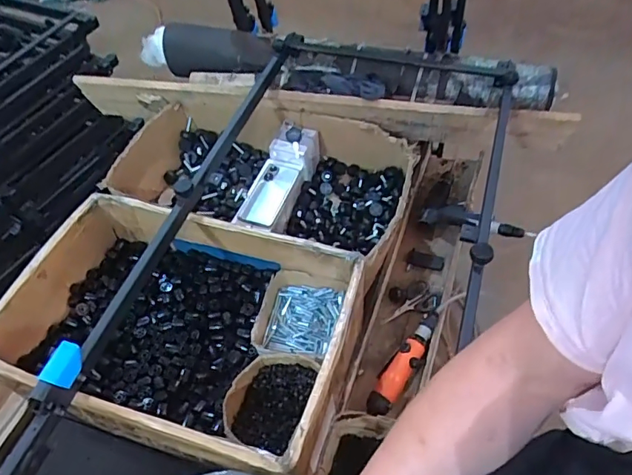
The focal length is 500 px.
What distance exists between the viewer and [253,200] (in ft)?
3.310

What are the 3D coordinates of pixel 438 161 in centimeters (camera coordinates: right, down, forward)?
(29.8, -18.5, 122.2)

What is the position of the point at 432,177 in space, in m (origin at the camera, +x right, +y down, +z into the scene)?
(0.283, -0.145, 1.213)

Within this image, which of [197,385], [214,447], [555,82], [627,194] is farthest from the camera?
[555,82]

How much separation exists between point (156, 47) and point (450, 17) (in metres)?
0.826

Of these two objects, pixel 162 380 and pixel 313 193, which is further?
pixel 313 193

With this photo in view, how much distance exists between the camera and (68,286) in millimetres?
909

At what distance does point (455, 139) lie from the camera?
1.070 meters

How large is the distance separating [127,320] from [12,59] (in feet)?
5.336

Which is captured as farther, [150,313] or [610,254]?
[150,313]

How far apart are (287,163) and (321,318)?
371 millimetres

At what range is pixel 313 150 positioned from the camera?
111.8 cm

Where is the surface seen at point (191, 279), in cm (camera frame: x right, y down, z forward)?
(-23.3, 7.9, 94.1)

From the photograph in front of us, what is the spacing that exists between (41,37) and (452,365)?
1.930 metres

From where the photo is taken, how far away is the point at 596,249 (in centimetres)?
32.6

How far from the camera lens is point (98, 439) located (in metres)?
0.827

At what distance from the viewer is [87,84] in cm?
120.6

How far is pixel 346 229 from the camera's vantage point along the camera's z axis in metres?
1.025

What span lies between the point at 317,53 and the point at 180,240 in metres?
0.518

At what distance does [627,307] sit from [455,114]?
2.486 ft

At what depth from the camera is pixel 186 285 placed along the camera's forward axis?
3.075 ft

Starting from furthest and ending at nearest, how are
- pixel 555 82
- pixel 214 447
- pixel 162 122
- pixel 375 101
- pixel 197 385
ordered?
pixel 162 122, pixel 375 101, pixel 555 82, pixel 197 385, pixel 214 447

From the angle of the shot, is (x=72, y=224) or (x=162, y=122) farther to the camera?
(x=162, y=122)
